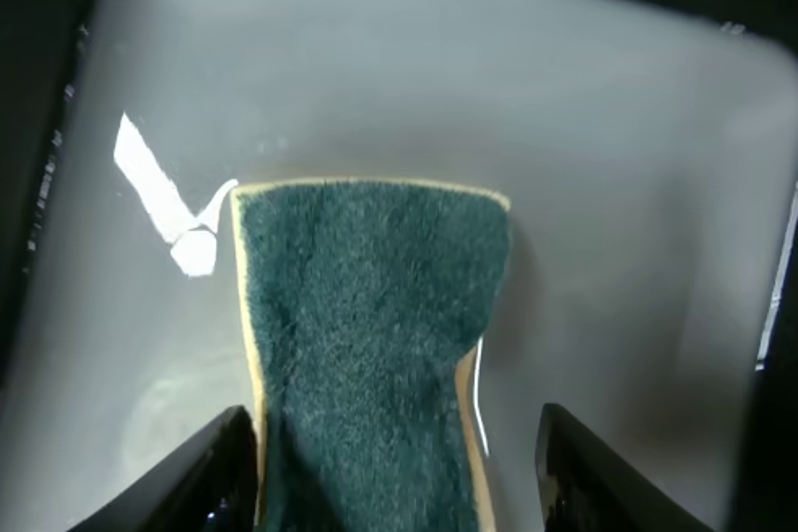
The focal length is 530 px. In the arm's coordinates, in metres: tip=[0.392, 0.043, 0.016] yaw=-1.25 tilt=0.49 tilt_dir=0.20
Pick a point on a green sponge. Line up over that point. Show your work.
Green sponge: at (363, 305)
Where the gripper would land: (392, 434)
Gap right in the picture ~ -0.005 m
Gap up in the picture ~ 0.024 m
Picture right, in the arm's axes = (cos(yaw), sin(yaw)) = (cos(-1.25), sin(-1.25)) = (0.315, -0.949)
Picture up, in the arm's axes = (-sin(yaw), cos(yaw)) = (0.949, 0.315)
Move = gap right * picture right + gap up * picture up = -0.005 * (0.315, -0.949) + 0.024 * (0.949, 0.315) = (0.021, 0.012) m
Goal = tip + move = (0.392, 0.043) + (0.021, 0.012) = (0.413, 0.055) m
Distance to move = sqrt(0.021**2 + 0.012**2) = 0.024 m
Lined up before moving (within 0.02 m)? 0.024 >= 0.02, so no
